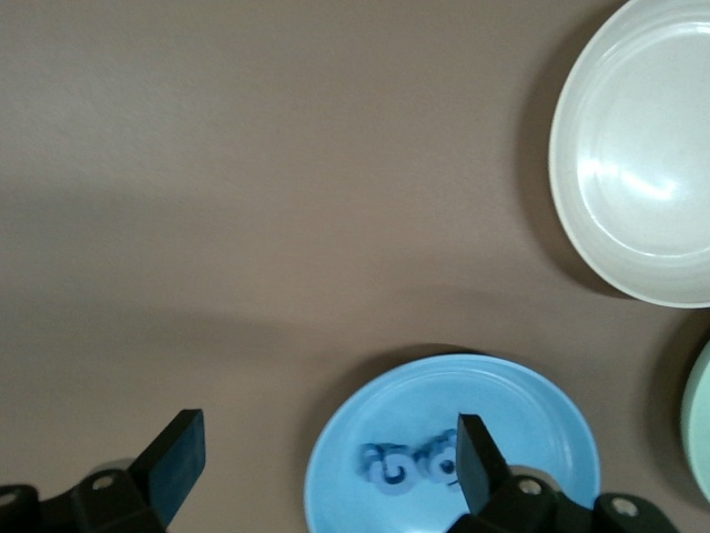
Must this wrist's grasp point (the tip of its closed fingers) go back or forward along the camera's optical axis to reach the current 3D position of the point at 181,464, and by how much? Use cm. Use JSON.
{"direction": "back", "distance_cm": 3.3}

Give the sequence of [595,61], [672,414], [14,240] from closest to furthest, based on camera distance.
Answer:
1. [595,61]
2. [14,240]
3. [672,414]

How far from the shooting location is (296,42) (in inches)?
10.27

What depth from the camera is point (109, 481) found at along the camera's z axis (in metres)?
0.109

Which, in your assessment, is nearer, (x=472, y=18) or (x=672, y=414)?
(x=472, y=18)

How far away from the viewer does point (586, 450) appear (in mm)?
285

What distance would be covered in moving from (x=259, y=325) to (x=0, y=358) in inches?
6.84

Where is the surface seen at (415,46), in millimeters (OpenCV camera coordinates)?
(35, -139, 264)

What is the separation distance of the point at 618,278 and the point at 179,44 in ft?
1.008

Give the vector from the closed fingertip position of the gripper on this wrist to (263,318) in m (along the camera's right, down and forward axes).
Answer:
(-0.053, -0.031, 0.123)

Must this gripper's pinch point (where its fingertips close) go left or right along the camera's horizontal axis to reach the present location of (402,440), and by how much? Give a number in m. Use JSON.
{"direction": "right", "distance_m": 0.041}

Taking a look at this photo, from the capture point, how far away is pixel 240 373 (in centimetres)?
29.3

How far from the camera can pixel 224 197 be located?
0.899 ft

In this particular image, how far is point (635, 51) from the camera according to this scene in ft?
0.849

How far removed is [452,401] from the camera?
0.972 feet

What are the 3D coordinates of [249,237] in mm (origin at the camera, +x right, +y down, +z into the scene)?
(-71, -22, 279)

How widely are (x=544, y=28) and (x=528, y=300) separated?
17.3cm

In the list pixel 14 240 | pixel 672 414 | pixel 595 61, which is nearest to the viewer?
pixel 595 61

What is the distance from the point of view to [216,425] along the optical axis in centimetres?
29.9

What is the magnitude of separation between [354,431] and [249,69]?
245 mm

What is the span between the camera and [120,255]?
0.277 metres

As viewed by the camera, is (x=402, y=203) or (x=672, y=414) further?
(x=672, y=414)

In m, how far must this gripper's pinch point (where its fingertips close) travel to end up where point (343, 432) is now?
0.137

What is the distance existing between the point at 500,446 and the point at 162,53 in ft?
1.120

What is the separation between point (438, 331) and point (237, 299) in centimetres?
13.7

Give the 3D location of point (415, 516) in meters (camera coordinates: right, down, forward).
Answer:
(0.042, 0.179, 0.312)
